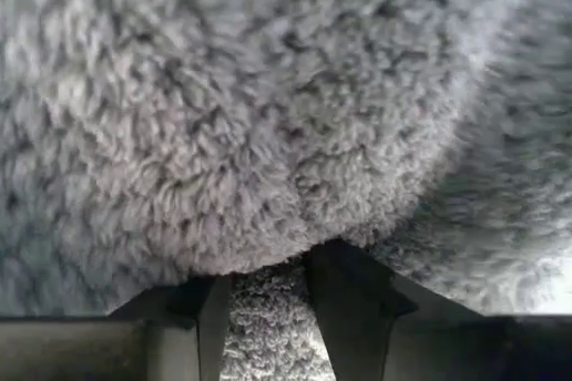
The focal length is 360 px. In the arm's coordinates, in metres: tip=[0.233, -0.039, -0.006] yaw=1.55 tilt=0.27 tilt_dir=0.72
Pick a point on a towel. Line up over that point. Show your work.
Towel: at (264, 315)
Going straight down, the gripper lands at: (272, 247)
Error right in the image ≈ -0.008 m
Error up in the image ≈ -0.006 m
Image right, in the arm's axes = (cos(yaw), sin(yaw)) = (cos(1.55), sin(1.55)) = (0.021, 1.000)
Image up, in the arm's axes = (-sin(yaw), cos(yaw)) = (-1.000, 0.021)
Move = error right × image right + error up × image up = -0.008 × (0.021, 1.000) + (-0.006) × (-1.000, 0.021) = (0.006, -0.008) m
Target = tip + move = (0.233, -0.039) + (0.006, -0.008) = (0.239, -0.047) m
Length of the move = √(0.006² + (-0.008)²) = 0.010 m
Lined up before the move (within 0.02 m)? 0.010 < 0.02, so yes
